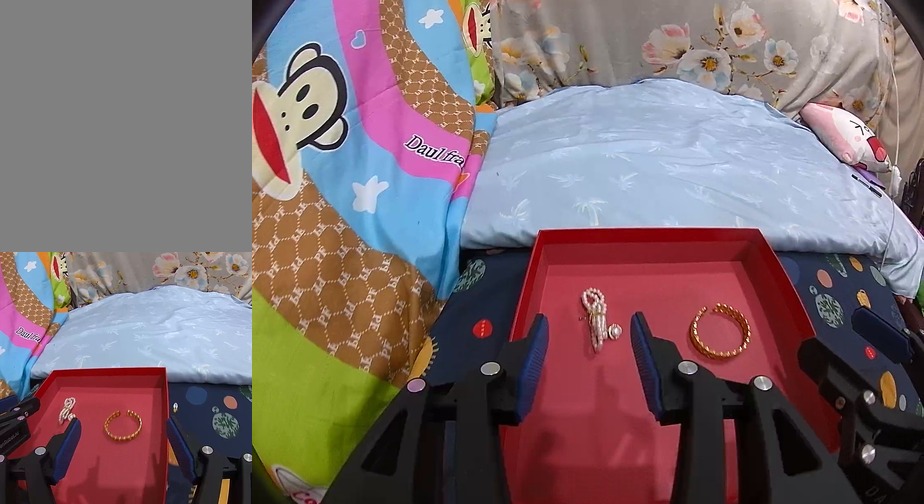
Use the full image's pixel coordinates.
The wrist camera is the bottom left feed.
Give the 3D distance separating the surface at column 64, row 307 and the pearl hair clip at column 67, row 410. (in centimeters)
That's roughly 69.8 centimeters.
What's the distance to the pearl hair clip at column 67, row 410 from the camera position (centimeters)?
About 26.7 centimeters from the camera.
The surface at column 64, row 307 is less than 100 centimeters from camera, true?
yes
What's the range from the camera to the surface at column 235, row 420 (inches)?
Approximately 8.1 inches.
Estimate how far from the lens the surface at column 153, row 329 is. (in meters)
It's roughly 0.440 meters from the lens.
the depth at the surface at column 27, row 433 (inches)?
Depth: 3.9 inches.
